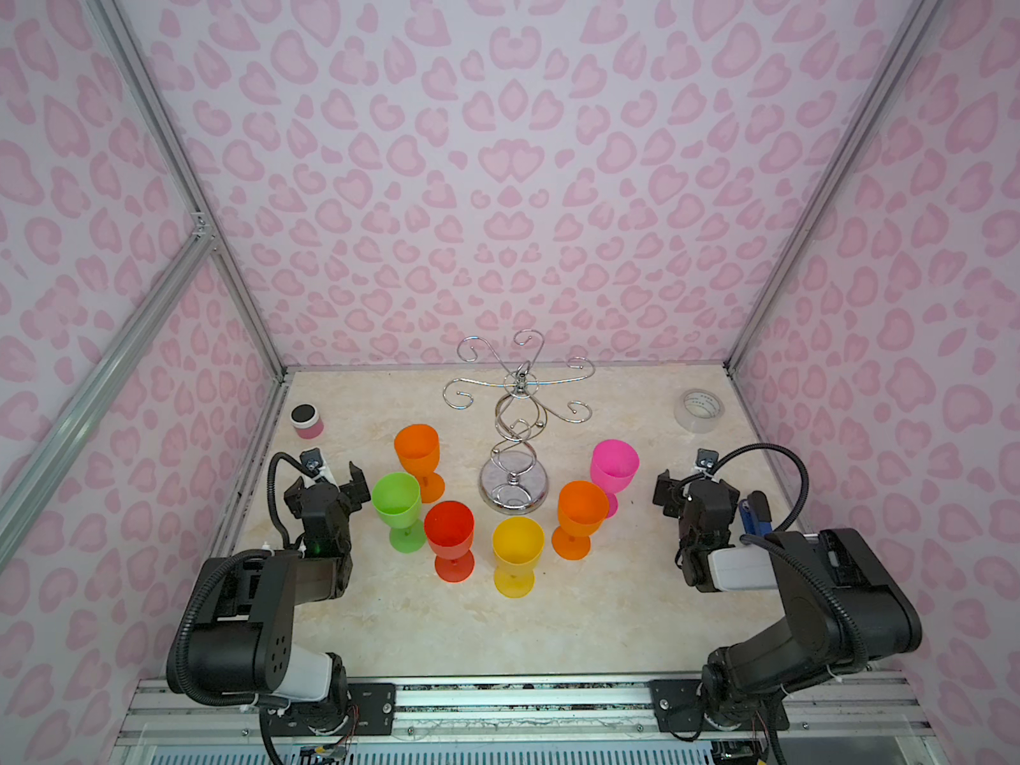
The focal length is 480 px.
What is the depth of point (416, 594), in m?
0.868
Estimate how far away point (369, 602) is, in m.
0.866
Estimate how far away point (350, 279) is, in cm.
106.8
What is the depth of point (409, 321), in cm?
115.7
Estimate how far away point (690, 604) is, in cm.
85.6
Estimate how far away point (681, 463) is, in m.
1.045
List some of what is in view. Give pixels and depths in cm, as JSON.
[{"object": "magenta plastic wine glass", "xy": [613, 463], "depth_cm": 89.4}, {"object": "red plastic wine glass", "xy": [449, 526], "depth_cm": 80.0}, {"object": "yellow plastic wine glass", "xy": [518, 542], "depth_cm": 81.4}]
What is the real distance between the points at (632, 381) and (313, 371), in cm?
81.2
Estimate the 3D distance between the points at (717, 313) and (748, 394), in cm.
23.2
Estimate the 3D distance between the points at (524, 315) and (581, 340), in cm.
16.6
